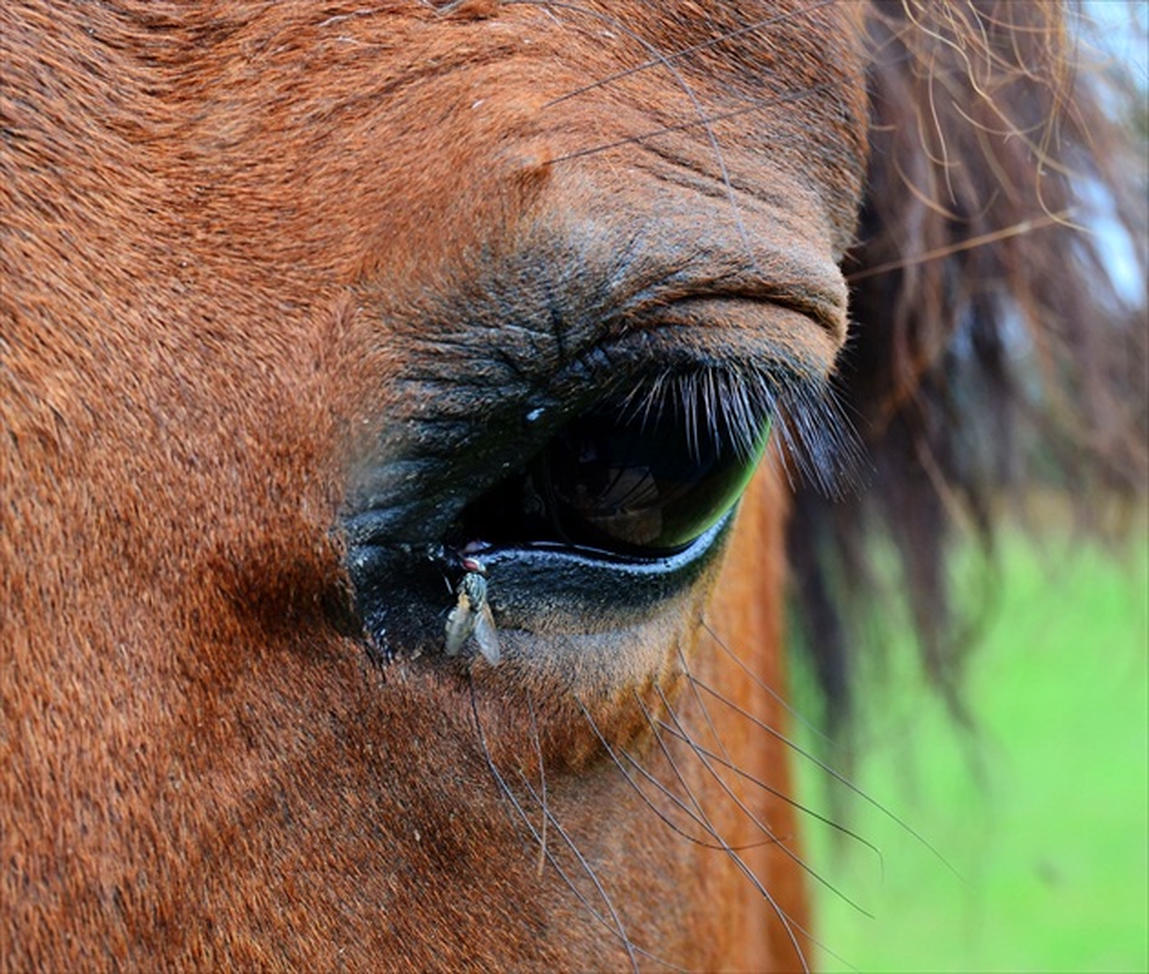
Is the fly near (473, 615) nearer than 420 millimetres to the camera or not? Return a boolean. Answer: true
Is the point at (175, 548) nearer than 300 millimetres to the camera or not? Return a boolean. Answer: true
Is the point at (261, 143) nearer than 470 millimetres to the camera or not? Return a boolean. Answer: true
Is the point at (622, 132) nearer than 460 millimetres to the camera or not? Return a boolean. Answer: true
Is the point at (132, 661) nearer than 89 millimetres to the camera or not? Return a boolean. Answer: false
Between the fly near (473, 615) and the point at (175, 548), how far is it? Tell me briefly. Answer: Measured in 3D, the distance from the point at (175, 548) to the fly near (473, 615) is 3.0 centimetres.
